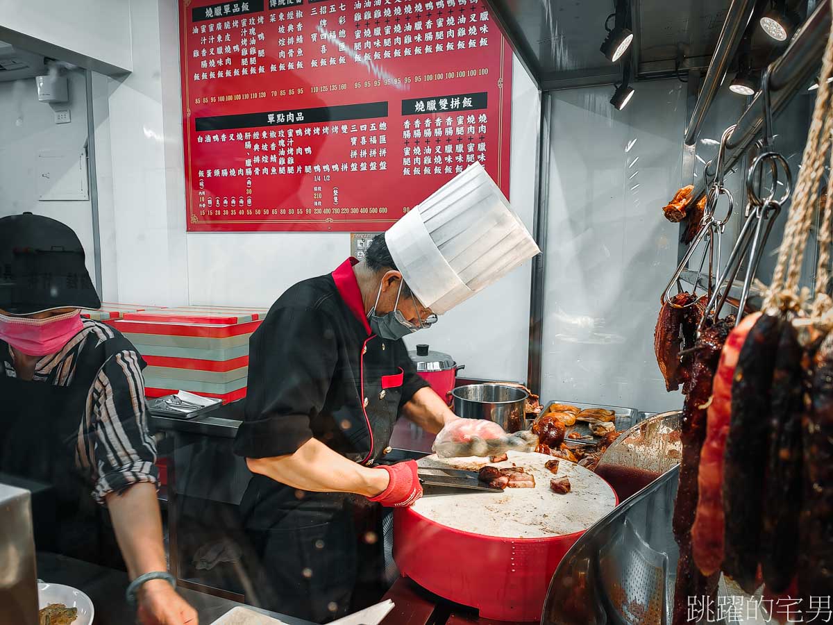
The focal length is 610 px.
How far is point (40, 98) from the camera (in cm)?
88.4
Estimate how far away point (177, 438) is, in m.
1.072
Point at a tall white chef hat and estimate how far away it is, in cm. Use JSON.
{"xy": [458, 241], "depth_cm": 116.1}
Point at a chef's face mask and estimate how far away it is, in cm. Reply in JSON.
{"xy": [396, 319], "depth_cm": 120.4}
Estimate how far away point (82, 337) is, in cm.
89.0
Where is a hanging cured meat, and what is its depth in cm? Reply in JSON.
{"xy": [748, 450], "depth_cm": 53.0}
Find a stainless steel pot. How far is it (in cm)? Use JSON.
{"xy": [491, 404], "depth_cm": 158.8}
